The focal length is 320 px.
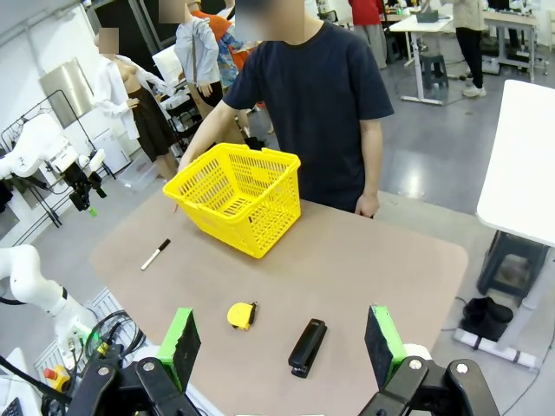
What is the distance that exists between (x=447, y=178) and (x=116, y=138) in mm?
3895

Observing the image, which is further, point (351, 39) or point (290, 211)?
point (290, 211)

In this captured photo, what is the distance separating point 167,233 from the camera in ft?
3.873

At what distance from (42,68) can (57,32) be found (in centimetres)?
51.0

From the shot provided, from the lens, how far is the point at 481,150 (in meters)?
2.047

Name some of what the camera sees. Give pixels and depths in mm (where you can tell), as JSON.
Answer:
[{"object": "basket", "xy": [238, 199]}, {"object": "marker", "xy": [157, 253], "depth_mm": 1107}]

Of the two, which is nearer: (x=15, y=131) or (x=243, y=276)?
(x=243, y=276)

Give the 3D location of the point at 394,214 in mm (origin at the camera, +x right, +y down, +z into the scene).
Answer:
(773, -21, 1918)

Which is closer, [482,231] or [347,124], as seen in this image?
[347,124]

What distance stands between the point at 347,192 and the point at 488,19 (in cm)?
290.5

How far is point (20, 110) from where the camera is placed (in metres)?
2.886

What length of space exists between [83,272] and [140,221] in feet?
5.525

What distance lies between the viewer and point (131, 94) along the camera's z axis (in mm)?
2344

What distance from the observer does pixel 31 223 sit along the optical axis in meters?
3.434

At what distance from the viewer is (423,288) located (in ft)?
2.003

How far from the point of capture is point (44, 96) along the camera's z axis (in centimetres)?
306.3

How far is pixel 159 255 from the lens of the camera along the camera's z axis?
110.3cm

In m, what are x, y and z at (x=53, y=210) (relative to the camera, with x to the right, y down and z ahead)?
(-2.998, -0.105, 3.608)
